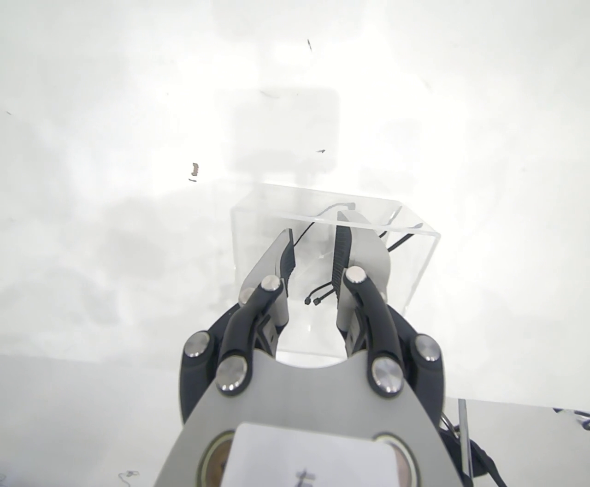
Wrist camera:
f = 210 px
How far into the scene is the small dark scrap @ (195, 169), counting from the camera? 12.4 cm
camera to the spot at pixel (268, 218) distance pls 13.6 cm
In terms of distance from the camera, does the spot at pixel (374, 29) exceed the spot at pixel (246, 329)? Return a boolean. True
Estimate how far from the lens the spot at pixel (316, 192) is. 12.7 cm
Is the spot at pixel (290, 278) nearer the camera than the spot at pixel (234, 320), or is it the reverse? The spot at pixel (234, 320)
Find the depth of the spot at pixel (487, 425). 128.3 cm
